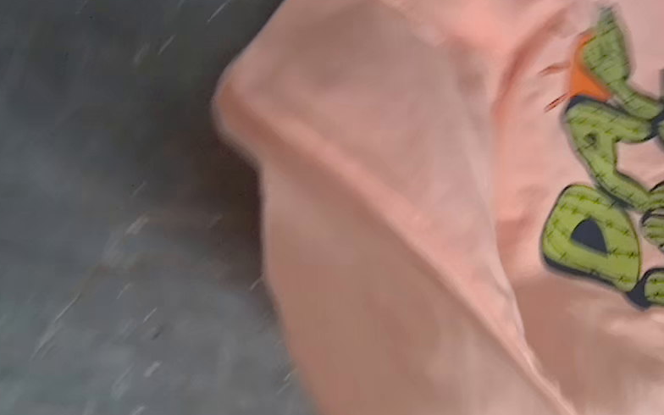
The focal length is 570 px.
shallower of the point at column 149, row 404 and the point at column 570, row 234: point at column 149, row 404
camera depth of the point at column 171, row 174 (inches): 11
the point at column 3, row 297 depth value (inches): 9
